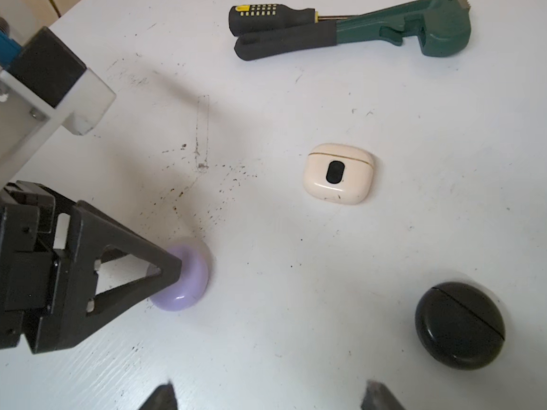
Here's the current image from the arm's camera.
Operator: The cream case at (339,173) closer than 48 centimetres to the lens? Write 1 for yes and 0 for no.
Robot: 1
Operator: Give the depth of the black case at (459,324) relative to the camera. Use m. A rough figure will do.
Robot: 0.19 metres
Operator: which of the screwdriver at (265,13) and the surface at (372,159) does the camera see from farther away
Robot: the screwdriver at (265,13)
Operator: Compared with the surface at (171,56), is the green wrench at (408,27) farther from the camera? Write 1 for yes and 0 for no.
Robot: 0
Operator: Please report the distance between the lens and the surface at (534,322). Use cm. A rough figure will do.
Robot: 20 centimetres
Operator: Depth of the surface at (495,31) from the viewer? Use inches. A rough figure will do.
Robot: 12 inches
